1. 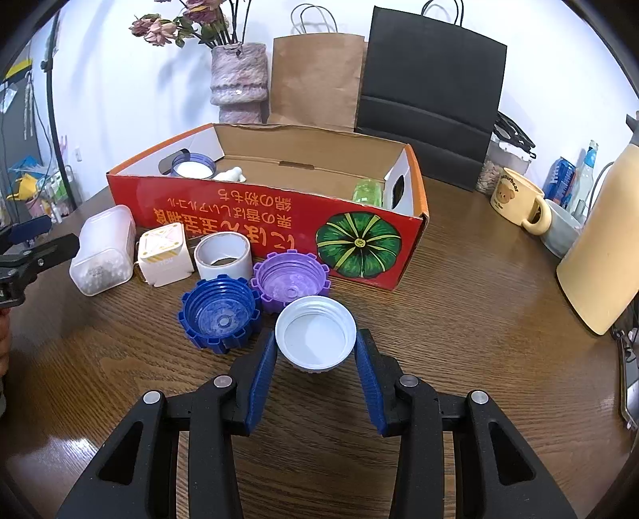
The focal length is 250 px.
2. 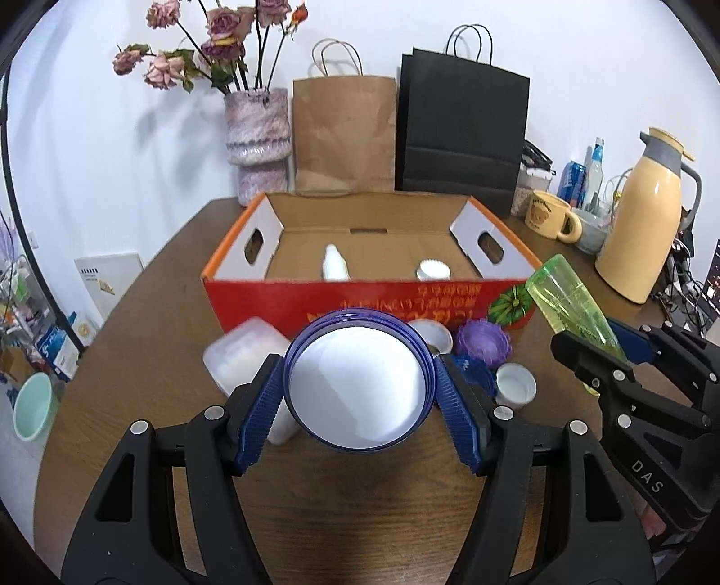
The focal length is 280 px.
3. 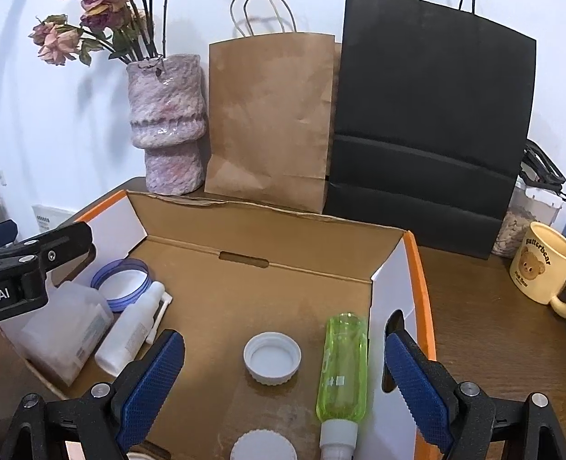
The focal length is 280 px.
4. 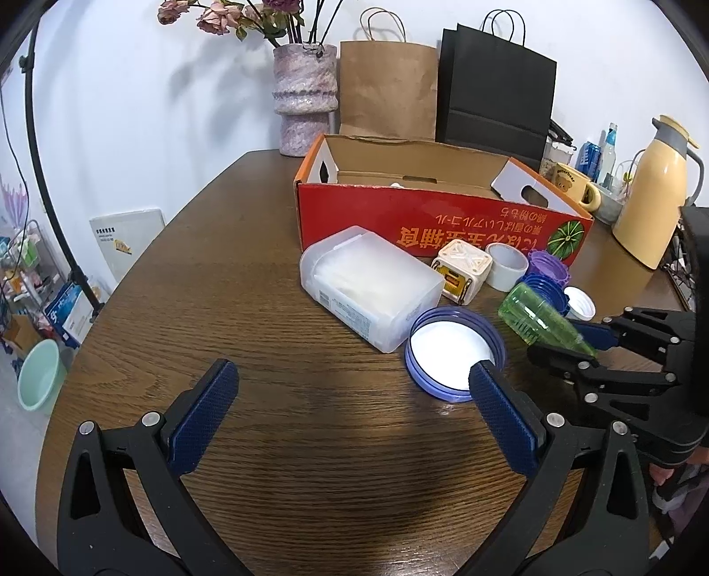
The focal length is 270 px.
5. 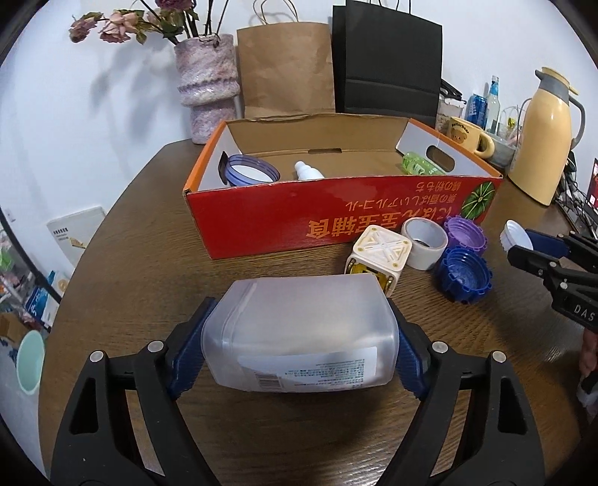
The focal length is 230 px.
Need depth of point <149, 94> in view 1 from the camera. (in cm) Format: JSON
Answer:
{"result_cm": 51.8}
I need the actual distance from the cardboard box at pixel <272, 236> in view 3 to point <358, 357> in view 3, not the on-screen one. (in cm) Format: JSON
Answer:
{"result_cm": 15.1}
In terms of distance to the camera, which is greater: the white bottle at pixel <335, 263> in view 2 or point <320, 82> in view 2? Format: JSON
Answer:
{"result": "point <320, 82> in view 2"}
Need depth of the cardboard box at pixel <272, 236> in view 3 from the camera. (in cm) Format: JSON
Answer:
{"result_cm": 28.3}
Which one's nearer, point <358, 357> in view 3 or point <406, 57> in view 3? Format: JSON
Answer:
{"result": "point <358, 357> in view 3"}
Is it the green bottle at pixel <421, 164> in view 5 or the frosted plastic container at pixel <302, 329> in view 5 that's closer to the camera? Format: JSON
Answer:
{"result": "frosted plastic container"}
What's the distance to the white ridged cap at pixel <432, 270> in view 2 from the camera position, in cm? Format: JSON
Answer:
{"result_cm": 32.4}
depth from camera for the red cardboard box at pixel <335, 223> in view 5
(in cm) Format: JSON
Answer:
{"result_cm": 18.5}
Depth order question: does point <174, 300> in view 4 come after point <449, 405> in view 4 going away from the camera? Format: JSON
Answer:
{"result": true}
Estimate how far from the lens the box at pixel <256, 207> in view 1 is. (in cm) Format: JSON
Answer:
{"result_cm": 16.6}
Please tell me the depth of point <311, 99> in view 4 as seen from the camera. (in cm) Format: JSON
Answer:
{"result_cm": 41.6}
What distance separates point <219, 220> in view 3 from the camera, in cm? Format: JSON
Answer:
{"result_cm": 29.2}
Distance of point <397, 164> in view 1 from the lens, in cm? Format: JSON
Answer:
{"result_cm": 30.1}
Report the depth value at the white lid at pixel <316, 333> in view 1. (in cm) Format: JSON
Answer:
{"result_cm": 11.9}
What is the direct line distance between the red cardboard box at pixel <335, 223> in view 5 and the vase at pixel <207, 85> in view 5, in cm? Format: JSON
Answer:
{"result_cm": 37.5}
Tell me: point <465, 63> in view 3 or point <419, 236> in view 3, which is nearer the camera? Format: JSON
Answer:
{"result": "point <465, 63> in view 3"}
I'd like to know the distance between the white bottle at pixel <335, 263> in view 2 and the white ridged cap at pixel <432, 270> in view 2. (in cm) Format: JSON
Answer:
{"result_cm": 11.6}
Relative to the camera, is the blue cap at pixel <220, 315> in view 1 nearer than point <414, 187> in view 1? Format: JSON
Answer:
{"result": true}
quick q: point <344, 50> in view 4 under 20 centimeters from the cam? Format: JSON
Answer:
{"result": false}
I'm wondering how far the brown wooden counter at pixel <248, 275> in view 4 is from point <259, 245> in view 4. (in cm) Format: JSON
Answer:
{"result_cm": 4.6}
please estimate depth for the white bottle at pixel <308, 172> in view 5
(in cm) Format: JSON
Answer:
{"result_cm": 25.4}
